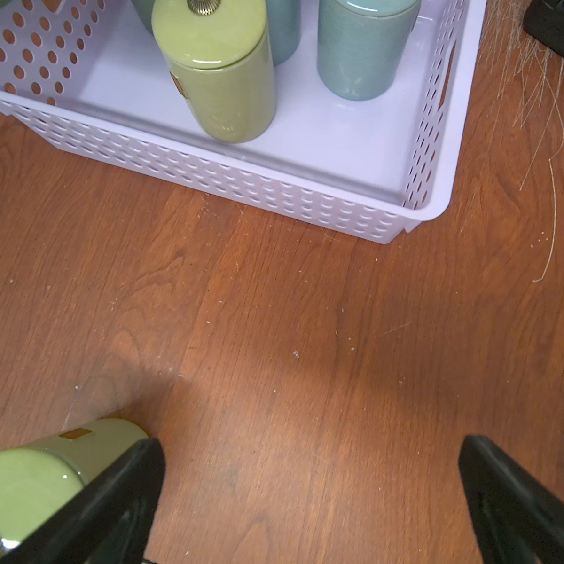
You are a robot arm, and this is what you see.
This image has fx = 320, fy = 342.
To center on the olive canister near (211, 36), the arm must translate left.
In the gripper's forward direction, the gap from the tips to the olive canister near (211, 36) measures 7.3 in.
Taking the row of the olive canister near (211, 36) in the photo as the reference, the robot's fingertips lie below it.
